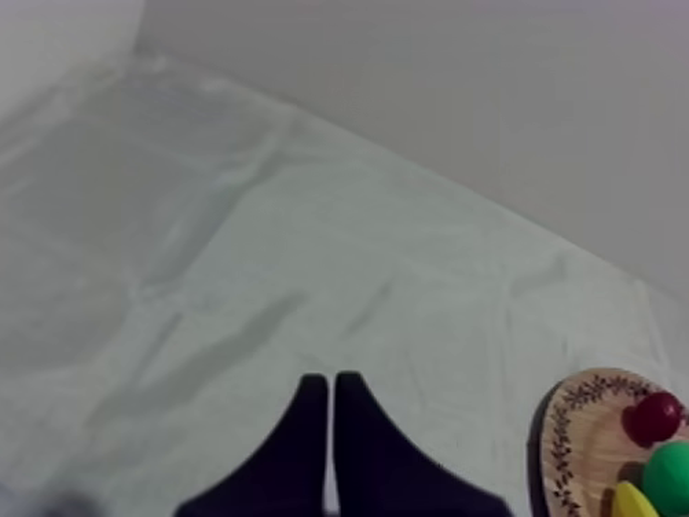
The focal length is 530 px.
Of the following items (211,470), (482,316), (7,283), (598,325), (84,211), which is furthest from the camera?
(598,325)

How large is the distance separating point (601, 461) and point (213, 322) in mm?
335

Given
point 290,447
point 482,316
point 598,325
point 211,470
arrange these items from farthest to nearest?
point 598,325 > point 482,316 > point 211,470 > point 290,447

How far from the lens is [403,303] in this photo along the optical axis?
45.7 centimetres

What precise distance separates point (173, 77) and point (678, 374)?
0.74 meters

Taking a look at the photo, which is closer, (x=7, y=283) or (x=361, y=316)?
(x=7, y=283)

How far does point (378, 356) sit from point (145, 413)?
0.591 ft

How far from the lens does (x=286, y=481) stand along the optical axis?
0.240ft

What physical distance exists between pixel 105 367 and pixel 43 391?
45 mm

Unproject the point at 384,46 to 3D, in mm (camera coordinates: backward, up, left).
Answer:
(-616, 260, -51)

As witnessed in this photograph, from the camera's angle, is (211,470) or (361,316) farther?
(361,316)

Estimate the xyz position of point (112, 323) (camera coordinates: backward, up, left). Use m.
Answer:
(-0.336, -0.044, 0.158)

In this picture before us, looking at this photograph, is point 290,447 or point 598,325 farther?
point 598,325

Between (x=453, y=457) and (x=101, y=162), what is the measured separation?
0.40 m

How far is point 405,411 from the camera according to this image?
14.44 inches

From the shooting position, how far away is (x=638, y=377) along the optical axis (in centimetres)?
49.1

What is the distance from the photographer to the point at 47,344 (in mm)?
302

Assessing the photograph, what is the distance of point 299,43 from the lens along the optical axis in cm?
63.2

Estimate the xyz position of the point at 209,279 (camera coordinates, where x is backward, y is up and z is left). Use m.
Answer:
(-0.400, -0.016, 0.103)

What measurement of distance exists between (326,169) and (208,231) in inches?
7.37

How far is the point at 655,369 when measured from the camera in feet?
1.78

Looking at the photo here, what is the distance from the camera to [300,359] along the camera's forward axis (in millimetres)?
369

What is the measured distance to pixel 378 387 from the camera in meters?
0.38
